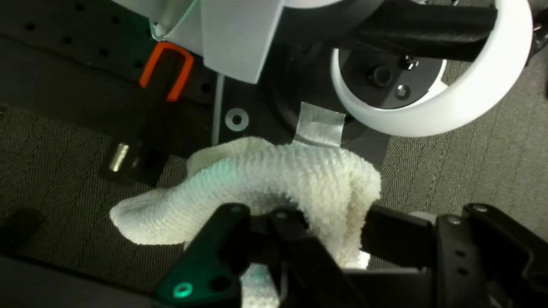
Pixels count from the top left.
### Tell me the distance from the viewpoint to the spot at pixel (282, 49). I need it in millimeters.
250 millimeters.

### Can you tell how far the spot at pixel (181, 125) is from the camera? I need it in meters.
0.246 meters or so.

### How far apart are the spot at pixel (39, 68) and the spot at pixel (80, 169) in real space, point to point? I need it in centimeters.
About 83.1 centimeters.

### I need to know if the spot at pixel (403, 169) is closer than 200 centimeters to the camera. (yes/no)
yes

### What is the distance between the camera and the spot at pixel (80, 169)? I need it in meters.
Around 0.953 meters.

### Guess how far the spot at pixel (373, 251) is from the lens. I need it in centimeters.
13.7 centimeters from the camera.

